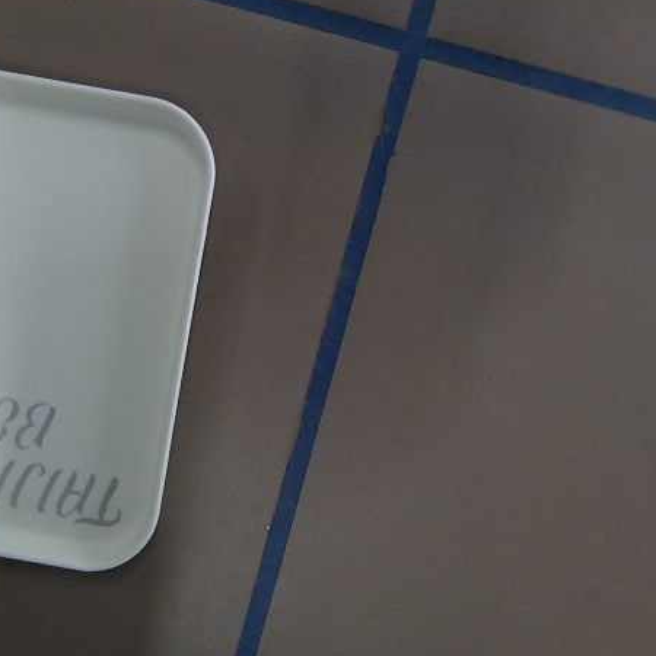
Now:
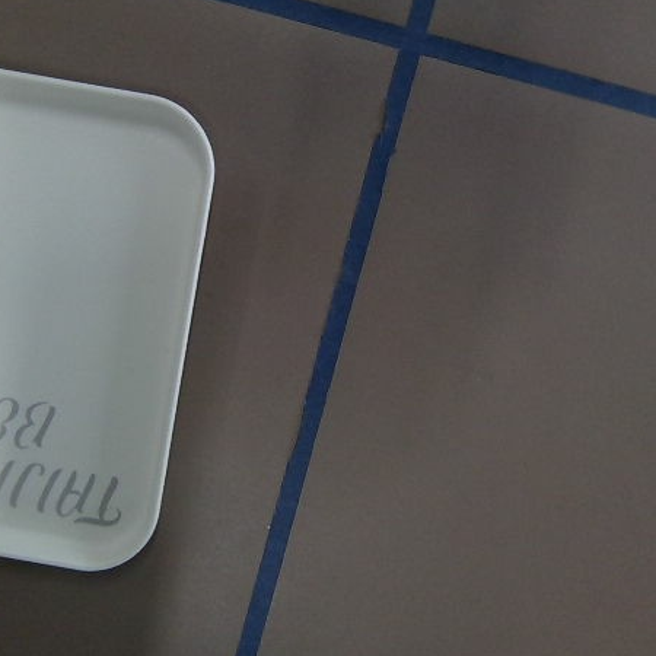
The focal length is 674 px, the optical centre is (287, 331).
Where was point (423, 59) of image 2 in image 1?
[423, 61]
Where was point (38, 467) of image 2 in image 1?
[38, 467]
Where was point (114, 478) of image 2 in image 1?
[114, 479]
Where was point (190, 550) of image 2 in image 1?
[189, 550]
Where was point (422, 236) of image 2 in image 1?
[421, 238]
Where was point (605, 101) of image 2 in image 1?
[604, 104]
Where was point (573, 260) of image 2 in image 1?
[572, 262]
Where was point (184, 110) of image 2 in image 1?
[184, 111]
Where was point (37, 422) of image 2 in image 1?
[37, 422]
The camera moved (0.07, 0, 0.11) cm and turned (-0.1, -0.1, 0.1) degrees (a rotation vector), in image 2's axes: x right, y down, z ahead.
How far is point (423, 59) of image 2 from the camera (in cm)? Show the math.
In image 1: (423, 61)
Lens distortion: small
Corrected for the turn = (423, 61) rotated by (0.1, 0.1, -0.1) degrees = (424, 59)
Disparity in x = 424 − 423 = 1 px, too small to triangulate
Estimated depth ≈ 31.7 cm
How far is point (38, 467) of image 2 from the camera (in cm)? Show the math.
In image 1: (38, 467)
Lens distortion: small
Corrected for the turn = (38, 467) rotated by (0.1, 0.1, -0.1) degrees = (40, 466)
Disparity in x = 40 − 38 = 2 px, too small to triangulate
Estimated depth ≈ 32.8 cm
